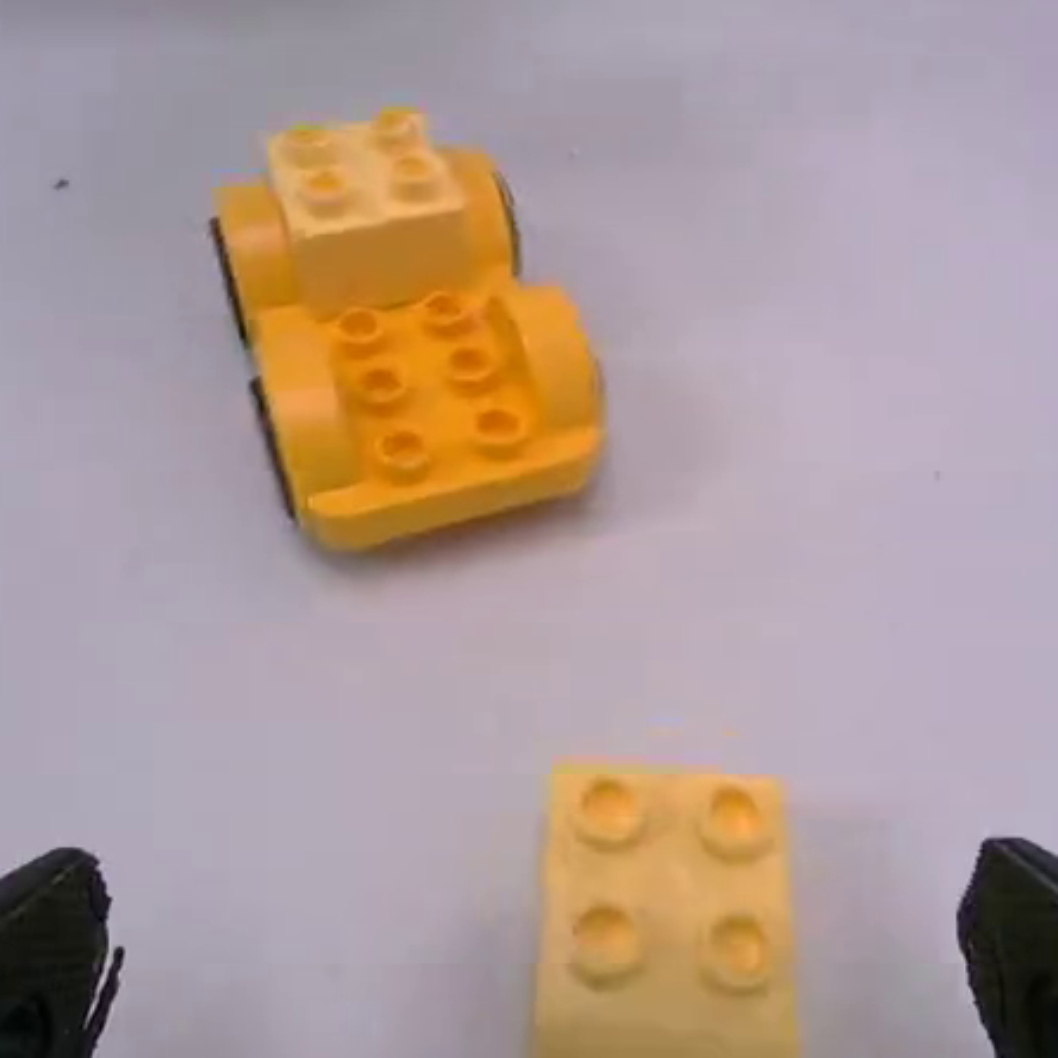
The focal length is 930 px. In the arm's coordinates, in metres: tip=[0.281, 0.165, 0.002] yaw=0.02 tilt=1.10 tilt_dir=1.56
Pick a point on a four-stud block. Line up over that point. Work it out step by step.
Four-stud block: at (668, 973)
Spot straight below the gripper: (536, 948)
Gap right in the image ≈ 0.015 m
Gap up in the image ≈ -0.002 m
Image right, in the arm's axes = (cos(yaw), sin(yaw)) = (cos(0.02), sin(0.02)) = (1.000, 0.020)
Image up, in the arm's axes = (-sin(yaw), cos(yaw)) = (-0.020, 1.000)
Move = gap right × image right + gap up × image up = 0.015 × (1.000, 0.020) + (-0.002) × (-0.020, 1.000) = (0.015, -0.002) m
New position = tip + move = (0.281, 0.165) + (0.015, -0.002) = (0.296, 0.163) m
Distance to move = √(0.015² + (-0.002)²) = 0.015 m
Lined up before moving (within 0.02 m)? 0.015 < 0.02, so yes
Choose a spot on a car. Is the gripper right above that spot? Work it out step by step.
Car: at (450, 417)
Spot straight below the gripper: (536, 948)
Gap right in the image ≈ -0.015 m
Gap up in the image ≈ 0.090 m
Image right, in the arm's axes = (cos(yaw), sin(yaw)) = (cos(0.02), sin(0.02)) = (1.000, 0.020)
Image up, in the arm's axes = (-sin(yaw), cos(yaw)) = (-0.020, 1.000)
Move = gap right × image right + gap up × image up = -0.015 × (1.000, 0.020) + 0.090 × (-0.020, 1.000) = (-0.017, 0.090) m
New position = tip + move = (0.281, 0.165) + (-0.017, 0.090) = (0.264, 0.255) m
Distance to move = √((-0.017)² + 0.090²) = 0.092 m
Lined up (within 0.02 m)? 0.092 ≥ 0.02, so no
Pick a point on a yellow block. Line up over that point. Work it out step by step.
Yellow block: at (365, 209)
Spot straight below the gripper: (536, 948)
Gap right in the image ≈ -0.032 m
Gap up in the image ≈ 0.125 m
Image right, in the arm's axes = (cos(yaw), sin(yaw)) = (cos(0.02), sin(0.02)) = (1.000, 0.020)
Image up, in the arm's axes = (-sin(yaw), cos(yaw)) = (-0.020, 1.000)
Move = gap right × image right + gap up × image up = -0.032 × (1.000, 0.020) + 0.125 × (-0.020, 1.000) = (-0.035, 0.124) m
New position = tip + move = (0.281, 0.165) + (-0.035, 0.124) = (0.246, 0.289) m
Distance to move = √((-0.035)² + 0.124²) = 0.129 m
Lined up before moving (within 0.02 m)? 0.129 ≥ 0.02, so no
